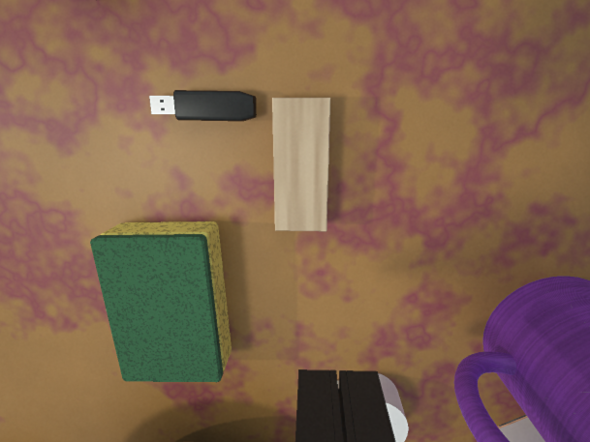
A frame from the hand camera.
What distance is there between the point at (x=277, y=195) and the sponge seen at (x=165, y=300)? (Unit: m) About 0.077 m apart.
How far from the camera would you say the plug seen at (x=205, y=105) is? (Unit: m) Roughly 0.148 m from the viewpoint.
From this vantage point, how far off is the mug seen at (x=546, y=365)? (Unit: m) Looks like 0.143 m.
Work out which of the point at (x=292, y=384) and the point at (x=573, y=45) is closer to the camera. The point at (x=573, y=45) is nearer.
Determine the distance from the block seen at (x=300, y=162) to the point at (x=475, y=154). (Unit: m) Approximately 0.087 m.
What's the z-distance of the sponge seen at (x=165, y=300) from the camera? (Unit: m) Looks like 0.164 m.
